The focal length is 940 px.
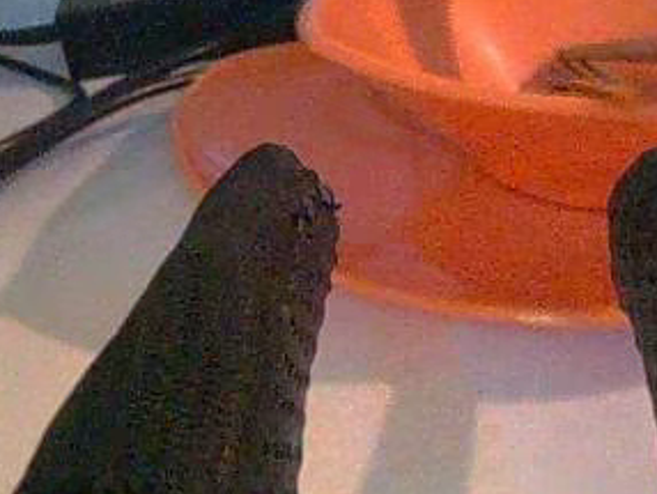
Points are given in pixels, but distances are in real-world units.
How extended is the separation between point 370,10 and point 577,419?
0.493 ft

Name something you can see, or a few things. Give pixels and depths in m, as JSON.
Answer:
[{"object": "matching orange plate", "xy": [536, 214], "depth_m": 0.256}]

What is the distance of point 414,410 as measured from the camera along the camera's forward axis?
210 mm

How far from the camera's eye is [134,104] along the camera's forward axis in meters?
0.369

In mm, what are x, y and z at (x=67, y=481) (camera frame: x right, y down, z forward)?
(-17, 15, 64)

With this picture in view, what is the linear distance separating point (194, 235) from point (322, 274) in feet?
0.056

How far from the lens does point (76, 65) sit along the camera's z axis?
40.4cm

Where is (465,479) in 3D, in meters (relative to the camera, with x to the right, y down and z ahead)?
(0.028, 0.046, 0.192)

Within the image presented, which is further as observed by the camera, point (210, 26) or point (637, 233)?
point (210, 26)

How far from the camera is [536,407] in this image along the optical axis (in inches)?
8.09

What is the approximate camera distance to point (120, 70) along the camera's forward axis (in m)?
0.403

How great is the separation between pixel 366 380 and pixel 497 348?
3.2 centimetres

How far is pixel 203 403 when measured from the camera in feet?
0.220

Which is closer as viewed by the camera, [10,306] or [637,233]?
[637,233]

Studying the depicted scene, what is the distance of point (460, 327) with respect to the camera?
23.1 cm

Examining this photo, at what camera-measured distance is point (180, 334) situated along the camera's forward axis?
72mm

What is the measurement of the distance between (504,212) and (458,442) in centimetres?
8.1

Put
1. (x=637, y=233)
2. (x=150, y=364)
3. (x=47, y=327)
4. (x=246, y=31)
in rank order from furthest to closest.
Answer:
(x=246, y=31), (x=47, y=327), (x=637, y=233), (x=150, y=364)
